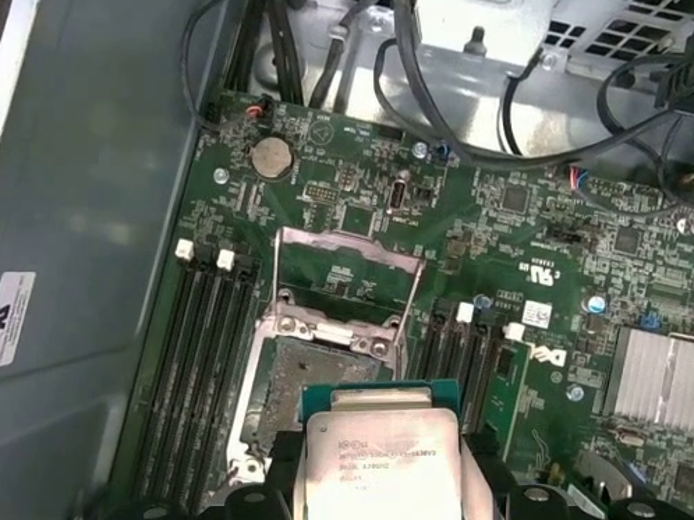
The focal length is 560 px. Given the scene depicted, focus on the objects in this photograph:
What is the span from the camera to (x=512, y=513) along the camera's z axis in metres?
0.103

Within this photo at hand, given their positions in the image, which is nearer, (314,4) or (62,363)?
(62,363)

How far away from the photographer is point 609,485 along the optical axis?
21.5 cm

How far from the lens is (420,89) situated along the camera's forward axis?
0.220m

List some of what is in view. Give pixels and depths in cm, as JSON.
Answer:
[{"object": "cpu cover", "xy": [343, 241], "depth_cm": 27.4}, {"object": "finned heat sink", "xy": [669, 379], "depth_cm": 25.7}]

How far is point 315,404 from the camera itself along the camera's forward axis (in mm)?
159

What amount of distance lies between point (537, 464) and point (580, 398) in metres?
0.038

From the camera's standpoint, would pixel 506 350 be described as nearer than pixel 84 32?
No

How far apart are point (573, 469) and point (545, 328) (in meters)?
0.064

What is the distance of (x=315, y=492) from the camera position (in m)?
0.157

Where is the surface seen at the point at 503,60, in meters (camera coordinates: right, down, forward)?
(0.056, -0.071, 0.194)

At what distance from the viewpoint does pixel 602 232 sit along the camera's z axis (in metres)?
0.270

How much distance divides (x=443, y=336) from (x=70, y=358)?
163 millimetres

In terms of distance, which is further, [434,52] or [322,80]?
[322,80]

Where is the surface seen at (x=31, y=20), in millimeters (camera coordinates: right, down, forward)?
(-76, -58, 131)

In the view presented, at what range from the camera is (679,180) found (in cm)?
26.9

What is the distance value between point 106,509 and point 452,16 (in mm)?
272

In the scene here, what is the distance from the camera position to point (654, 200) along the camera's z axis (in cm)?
27.1
